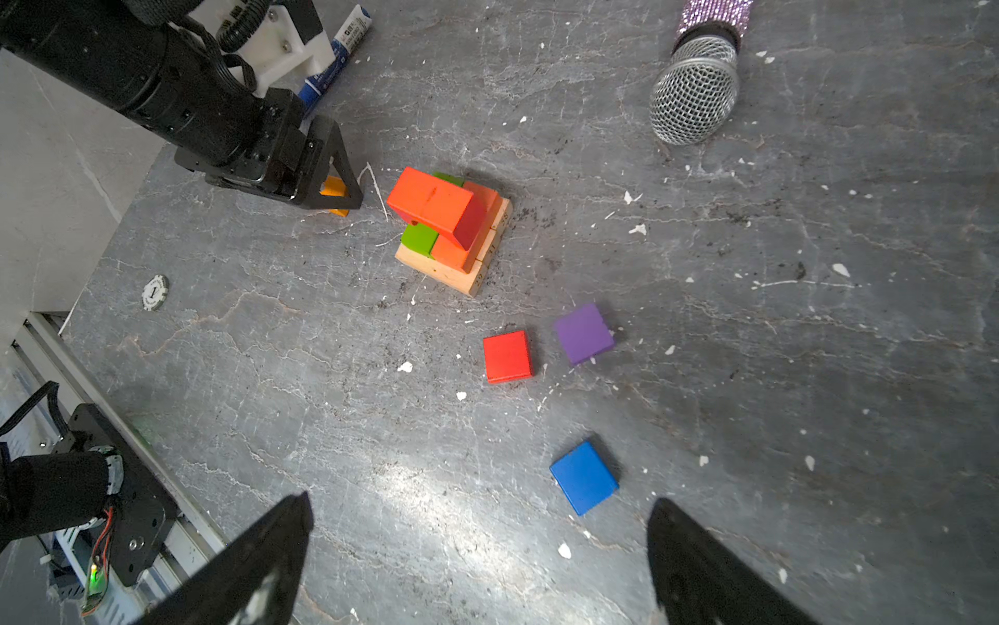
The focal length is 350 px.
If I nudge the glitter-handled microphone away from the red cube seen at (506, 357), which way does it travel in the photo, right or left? Right.
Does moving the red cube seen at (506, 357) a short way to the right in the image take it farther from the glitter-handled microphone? No.
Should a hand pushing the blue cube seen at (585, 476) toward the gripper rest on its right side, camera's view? Yes.
